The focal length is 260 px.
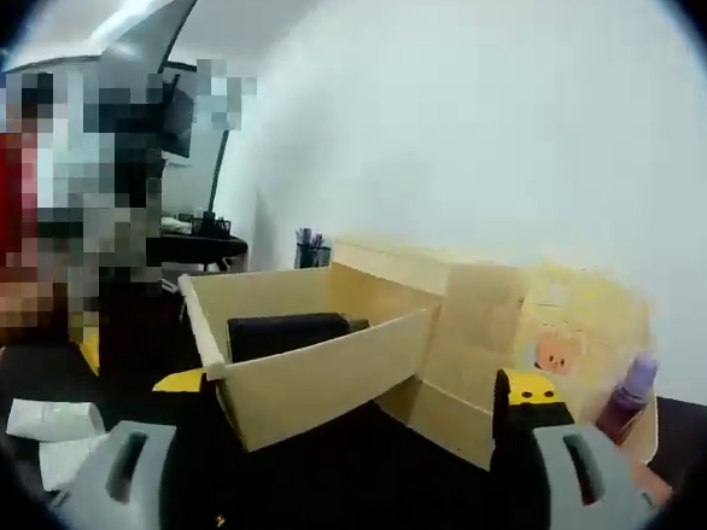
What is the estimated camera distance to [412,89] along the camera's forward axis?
0.51 metres

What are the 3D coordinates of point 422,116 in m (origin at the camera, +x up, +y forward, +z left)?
(0.338, 0.494, -0.157)

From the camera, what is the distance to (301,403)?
0.11 m

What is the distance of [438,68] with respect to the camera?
44.9 centimetres

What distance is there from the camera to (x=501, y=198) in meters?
0.38

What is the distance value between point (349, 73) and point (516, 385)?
93.9cm

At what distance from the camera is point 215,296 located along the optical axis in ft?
0.61

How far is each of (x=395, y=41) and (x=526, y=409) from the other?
2.866 feet

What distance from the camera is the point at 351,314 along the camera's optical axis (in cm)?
24.4

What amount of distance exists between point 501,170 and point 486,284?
0.903ft

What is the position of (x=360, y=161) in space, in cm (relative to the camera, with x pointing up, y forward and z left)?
(27.9, 64.5, -1.7)

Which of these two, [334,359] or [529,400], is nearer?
[529,400]

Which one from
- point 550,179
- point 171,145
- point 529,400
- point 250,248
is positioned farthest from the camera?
point 250,248

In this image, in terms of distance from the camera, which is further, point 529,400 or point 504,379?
point 504,379

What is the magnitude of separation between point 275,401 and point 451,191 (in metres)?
0.46

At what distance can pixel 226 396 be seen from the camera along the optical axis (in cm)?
8.1

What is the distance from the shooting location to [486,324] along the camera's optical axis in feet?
0.82
